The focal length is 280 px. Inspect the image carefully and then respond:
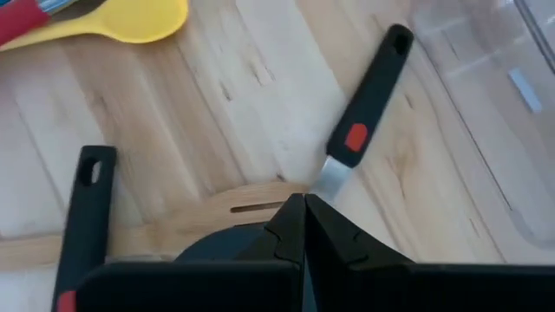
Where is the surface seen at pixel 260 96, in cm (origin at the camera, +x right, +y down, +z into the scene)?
(-1.3, -4.7, 21.5)

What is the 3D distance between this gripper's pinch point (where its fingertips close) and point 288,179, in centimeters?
10.1

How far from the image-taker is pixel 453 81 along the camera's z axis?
0.226 m

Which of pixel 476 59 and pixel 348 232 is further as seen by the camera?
pixel 476 59

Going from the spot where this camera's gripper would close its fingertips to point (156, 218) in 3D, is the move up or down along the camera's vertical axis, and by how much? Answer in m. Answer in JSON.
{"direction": "down", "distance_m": 0.025}

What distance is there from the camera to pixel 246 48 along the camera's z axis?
0.218 meters

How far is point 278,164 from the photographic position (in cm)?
21.1

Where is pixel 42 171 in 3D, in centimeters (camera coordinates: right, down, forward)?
(-16.8, 0.9, 19.9)

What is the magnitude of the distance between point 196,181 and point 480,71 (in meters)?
0.243

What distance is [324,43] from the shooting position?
8.76 inches

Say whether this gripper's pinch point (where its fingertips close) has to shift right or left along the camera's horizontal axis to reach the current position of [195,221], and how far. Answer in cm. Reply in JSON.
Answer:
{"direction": "left", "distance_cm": 6.8}

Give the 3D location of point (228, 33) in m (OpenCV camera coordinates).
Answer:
(-0.038, -0.097, 0.218)

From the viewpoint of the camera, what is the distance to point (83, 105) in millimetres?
205

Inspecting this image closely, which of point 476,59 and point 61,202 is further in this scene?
point 476,59

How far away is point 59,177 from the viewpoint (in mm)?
199

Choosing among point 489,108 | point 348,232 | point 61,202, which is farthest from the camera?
point 489,108

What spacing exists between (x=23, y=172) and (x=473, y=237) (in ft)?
1.098

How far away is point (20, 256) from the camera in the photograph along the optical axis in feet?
0.607

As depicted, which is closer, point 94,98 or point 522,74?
point 94,98

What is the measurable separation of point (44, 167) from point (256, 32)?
0.603 feet

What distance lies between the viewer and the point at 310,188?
0.676ft

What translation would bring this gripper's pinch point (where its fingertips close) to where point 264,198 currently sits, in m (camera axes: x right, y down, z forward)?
(-0.020, 0.011, 0.092)

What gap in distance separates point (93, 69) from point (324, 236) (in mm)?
220

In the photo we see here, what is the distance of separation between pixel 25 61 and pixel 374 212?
28.2cm

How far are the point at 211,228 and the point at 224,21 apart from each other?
157mm

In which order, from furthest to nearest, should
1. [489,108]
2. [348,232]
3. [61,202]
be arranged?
[489,108] > [61,202] > [348,232]

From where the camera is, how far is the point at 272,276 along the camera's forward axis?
0.034m
